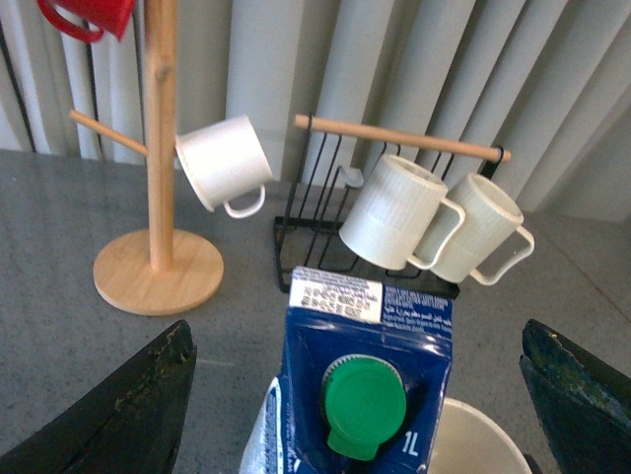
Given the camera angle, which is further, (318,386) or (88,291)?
(88,291)

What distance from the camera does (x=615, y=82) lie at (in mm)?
602

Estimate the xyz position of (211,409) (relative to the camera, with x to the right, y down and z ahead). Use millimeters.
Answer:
(-84, 133, 315)

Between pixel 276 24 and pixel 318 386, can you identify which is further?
pixel 276 24

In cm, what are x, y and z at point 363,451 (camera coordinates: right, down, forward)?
(1.7, 7.6, 14.3)

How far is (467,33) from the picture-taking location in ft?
1.755

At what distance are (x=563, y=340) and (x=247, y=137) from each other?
30.0 cm

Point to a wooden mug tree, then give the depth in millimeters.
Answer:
(159, 268), 403 millimeters

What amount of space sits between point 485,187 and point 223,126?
0.281 meters

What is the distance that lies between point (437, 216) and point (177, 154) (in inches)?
10.17

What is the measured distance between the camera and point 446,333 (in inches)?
6.33

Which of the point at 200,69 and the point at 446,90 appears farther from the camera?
the point at 446,90

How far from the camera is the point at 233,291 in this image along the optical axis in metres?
0.426

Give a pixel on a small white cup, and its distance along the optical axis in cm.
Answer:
[225, 163], 33.6 cm

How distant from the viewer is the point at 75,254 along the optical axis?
1.361ft

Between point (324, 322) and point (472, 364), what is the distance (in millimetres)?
335

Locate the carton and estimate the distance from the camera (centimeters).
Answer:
(367, 331), 15.1 centimeters

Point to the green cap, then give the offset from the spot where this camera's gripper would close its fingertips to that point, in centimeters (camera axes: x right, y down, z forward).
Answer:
(365, 407), offset (0.9, 3.7, 3.9)

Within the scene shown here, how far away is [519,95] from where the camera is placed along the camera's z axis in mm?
625

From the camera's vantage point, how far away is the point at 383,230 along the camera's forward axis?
389mm

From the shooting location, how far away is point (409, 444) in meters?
0.143
